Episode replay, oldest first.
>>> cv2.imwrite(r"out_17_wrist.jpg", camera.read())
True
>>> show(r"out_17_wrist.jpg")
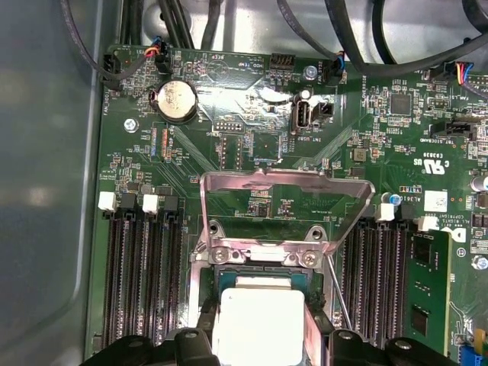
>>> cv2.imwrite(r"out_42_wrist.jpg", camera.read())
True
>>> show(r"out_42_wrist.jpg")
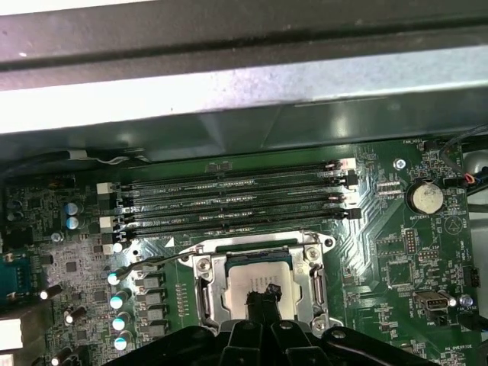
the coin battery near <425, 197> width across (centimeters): 2.3
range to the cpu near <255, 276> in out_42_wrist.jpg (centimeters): 19.1
